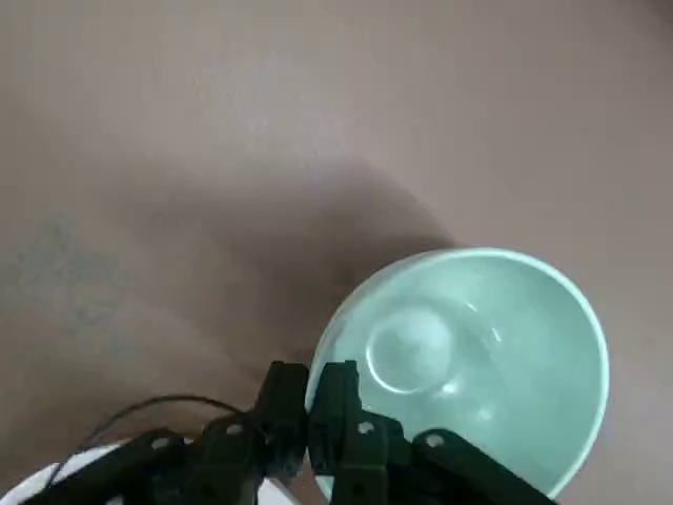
| sensor-to-surface at (544, 209) distance | 19.7 cm |
| the surface at (504, 95) observed depth | 18.8 cm |
| the surface at (324, 400) compared to the surface at (51, 205), nearer | The surface at (324, 400) |
| 3D distance between the surface at (51, 205) and the surface at (219, 315) | 9.2 cm |
| the surface at (305, 167) depth from viewpoint | 18.9 cm |
| distance camera to the surface at (272, 220) | 19.3 cm |
| lens-to-surface at (219, 315) distance | 19.9 cm |
